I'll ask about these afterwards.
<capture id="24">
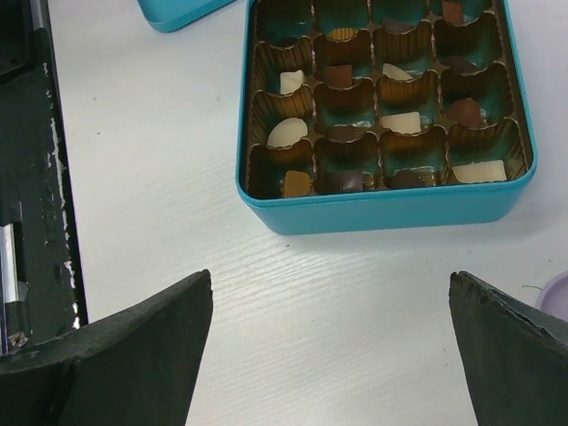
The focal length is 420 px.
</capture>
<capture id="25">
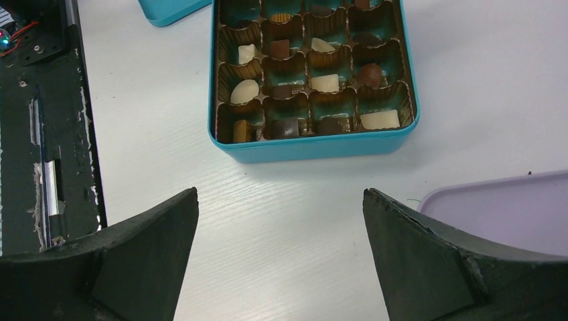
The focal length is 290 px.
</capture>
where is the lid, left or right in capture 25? left
